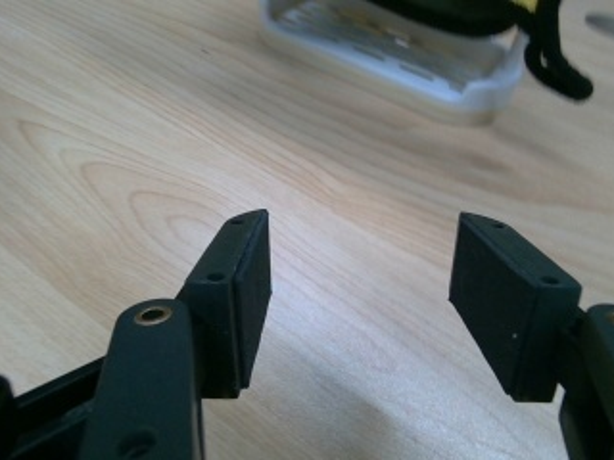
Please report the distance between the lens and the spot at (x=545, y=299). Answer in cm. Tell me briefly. Somewhere near 7.0cm.
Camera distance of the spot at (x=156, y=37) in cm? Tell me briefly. About 26.2cm.
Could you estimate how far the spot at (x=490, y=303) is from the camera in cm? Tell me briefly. 8.4cm.
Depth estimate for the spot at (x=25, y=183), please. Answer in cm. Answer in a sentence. It's roughly 17.8cm from the lens.
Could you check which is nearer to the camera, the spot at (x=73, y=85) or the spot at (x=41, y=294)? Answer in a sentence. The closer one is the spot at (x=41, y=294).
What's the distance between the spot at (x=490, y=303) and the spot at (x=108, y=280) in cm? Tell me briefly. 12.7cm
